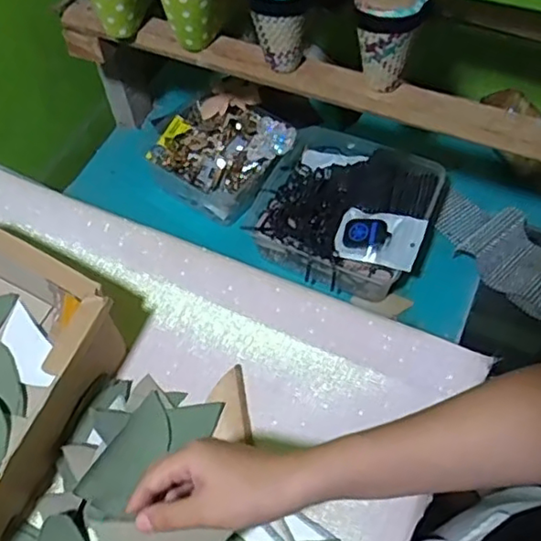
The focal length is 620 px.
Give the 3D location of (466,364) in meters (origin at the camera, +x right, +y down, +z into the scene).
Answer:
(0.177, 0.085, 0.565)

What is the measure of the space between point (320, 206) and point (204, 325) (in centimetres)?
23.4

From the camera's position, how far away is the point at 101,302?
498mm

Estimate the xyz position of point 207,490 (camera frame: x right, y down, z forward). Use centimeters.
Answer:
(-4.0, 13.9, 39.2)

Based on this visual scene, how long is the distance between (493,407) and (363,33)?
331 mm

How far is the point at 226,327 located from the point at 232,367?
42 mm

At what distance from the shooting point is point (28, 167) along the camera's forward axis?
839 millimetres

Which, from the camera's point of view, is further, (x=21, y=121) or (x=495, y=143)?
(x=21, y=121)

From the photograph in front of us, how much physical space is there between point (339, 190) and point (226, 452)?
0.43m

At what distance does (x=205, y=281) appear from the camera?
616 mm

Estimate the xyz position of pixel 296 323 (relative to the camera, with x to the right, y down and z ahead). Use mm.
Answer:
(24, 50, 591)

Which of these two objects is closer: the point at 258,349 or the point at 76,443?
the point at 76,443

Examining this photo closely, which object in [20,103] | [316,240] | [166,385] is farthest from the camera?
[20,103]

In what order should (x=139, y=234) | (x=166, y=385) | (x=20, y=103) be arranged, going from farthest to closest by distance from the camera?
(x=20, y=103) > (x=139, y=234) > (x=166, y=385)

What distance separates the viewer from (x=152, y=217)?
0.82m

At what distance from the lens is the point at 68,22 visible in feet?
2.25

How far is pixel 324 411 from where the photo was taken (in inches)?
21.69

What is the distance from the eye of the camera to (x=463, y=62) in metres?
0.88

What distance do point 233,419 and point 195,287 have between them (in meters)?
0.14

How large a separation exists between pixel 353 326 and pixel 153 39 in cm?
36.9

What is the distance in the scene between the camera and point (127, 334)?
595 millimetres

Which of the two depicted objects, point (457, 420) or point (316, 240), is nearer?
point (457, 420)

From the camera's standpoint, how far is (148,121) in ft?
2.99
